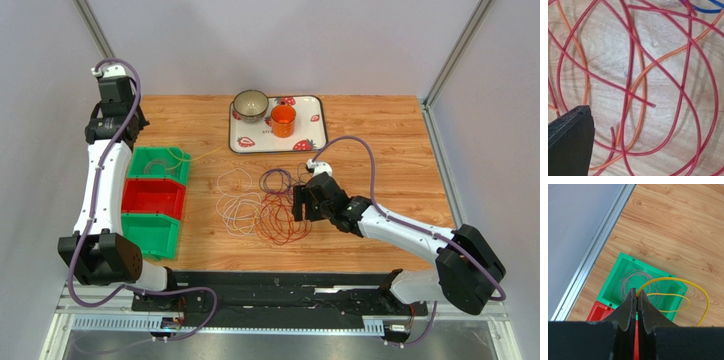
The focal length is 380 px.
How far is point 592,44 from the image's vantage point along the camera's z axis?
0.751ft

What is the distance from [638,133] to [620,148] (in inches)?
0.64

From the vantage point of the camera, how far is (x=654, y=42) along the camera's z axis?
0.706 feet

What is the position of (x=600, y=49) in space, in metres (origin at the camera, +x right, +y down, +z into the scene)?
(-0.021, -0.023, 0.228)

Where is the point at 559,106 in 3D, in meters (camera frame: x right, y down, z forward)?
(-0.047, 0.012, 0.245)

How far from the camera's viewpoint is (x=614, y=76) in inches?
8.96

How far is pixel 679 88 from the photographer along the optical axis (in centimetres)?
20.4

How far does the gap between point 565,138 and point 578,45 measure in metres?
0.123

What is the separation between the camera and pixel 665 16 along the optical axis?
0.662ft

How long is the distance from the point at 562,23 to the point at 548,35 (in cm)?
1.1

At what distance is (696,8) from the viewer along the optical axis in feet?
0.645

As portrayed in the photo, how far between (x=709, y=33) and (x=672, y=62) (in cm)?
2.7

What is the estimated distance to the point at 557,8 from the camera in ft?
0.765

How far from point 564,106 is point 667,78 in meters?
0.067

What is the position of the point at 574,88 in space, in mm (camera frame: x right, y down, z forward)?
(-37, 0, 239)

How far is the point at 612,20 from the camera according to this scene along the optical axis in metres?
0.222

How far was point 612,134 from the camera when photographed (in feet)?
0.765
